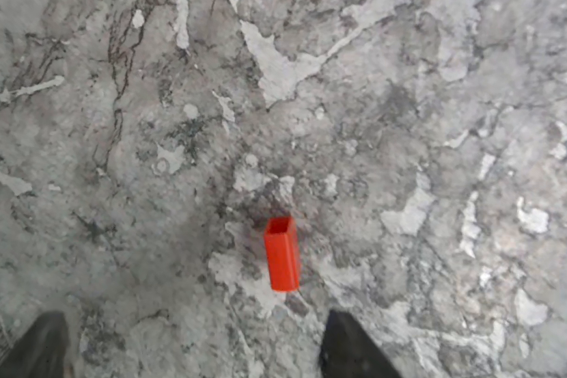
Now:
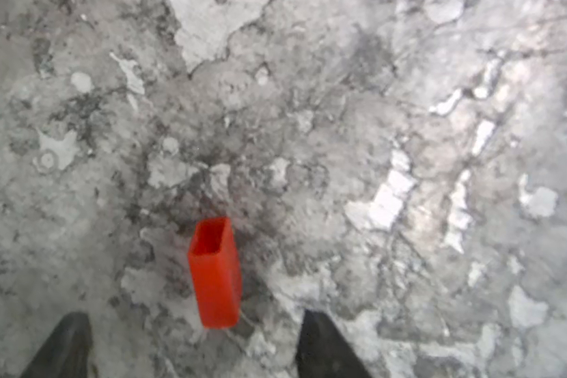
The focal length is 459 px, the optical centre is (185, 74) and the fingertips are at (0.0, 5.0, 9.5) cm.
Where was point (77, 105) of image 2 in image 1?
[186, 127]
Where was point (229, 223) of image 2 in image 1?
[292, 222]
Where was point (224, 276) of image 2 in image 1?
[288, 262]
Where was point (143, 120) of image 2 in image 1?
[232, 140]
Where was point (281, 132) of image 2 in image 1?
[333, 155]
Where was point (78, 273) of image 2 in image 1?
[176, 254]
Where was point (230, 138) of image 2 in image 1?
[295, 157]
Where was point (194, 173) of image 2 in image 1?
[267, 181]
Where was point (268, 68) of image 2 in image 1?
[324, 107]
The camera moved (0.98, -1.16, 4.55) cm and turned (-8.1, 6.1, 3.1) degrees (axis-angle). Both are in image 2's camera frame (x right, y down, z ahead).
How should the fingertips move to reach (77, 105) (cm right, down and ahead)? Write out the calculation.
In image 1: (186, 127)
Lens distortion: small
Corrected for the turn = (186, 127) rotated by (8.1, -6.1, -3.1) degrees = (138, 63)
Shift in x = 138 − 77 = 61 px
Pixels from centre = 138 − 185 = -47 px
Depth = (focal length × move right − pixels from centre × move ahead) ÷ shift = (459 × 0.98 − (-47) × 4.55) ÷ 61 = (449.82 − (-213.85)) ÷ 61 = 663.67 ÷ 61 = 10.9 cm
Right of the camera = (x − centre x) × depth ÷ focal length = (77 − 185) × 10.9 ÷ 459 = -2.6 cm
Down from the camera = (y − centre y) × depth ÷ focal length = (105 − 74) × 10.9 ÷ 459 = 0.7 cm
Offset = (right, down, depth) − fingertips = (-2.6, 0.7, 10.9) − (0.0, 5.0, 9.5) = (-2.6, -4.3, 1.4) cm
Would closing now pinch that exact spot? no
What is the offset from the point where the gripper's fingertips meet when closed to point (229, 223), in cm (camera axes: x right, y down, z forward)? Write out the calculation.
In image 1: (292, 222)
Lens distortion: small
Corrected for the turn = (292, 222) rotated by (8.1, -6.1, -3.1) degrees = (245, 147)
Shift in y = 147 − 223 = -76 px
Pixels from centre = 147 − 74 = 73 px
Depth = (focal length × move down − pixels from centre × move ahead) ÷ shift = (459 × (-1.16) − 73 × 4.55) ÷ (-76) = (-532.44 − 332.15) ÷ (-76) = -864.59 ÷ (-76) = 11.4 cm
Right of the camera ≈ 1.1 cm
Down from the camera ≈ 3.5 cm
Offset = (right, down, depth) − fingertips = (1.1, 3.5, 11.4) − (0.0, 5.0, 9.5) = (1.1, -1.5, 1.9) cm
Would closing now pinch that exact spot? no
